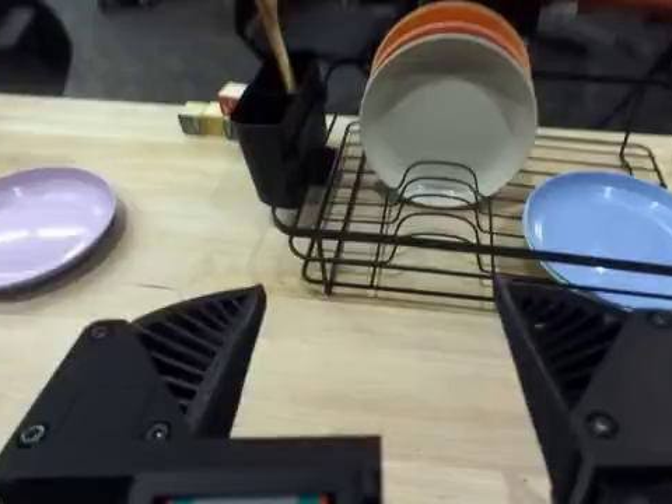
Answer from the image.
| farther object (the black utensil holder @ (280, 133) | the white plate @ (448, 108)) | The white plate |
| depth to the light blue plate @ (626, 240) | 18.6 inches |
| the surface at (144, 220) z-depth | 22.1 inches |
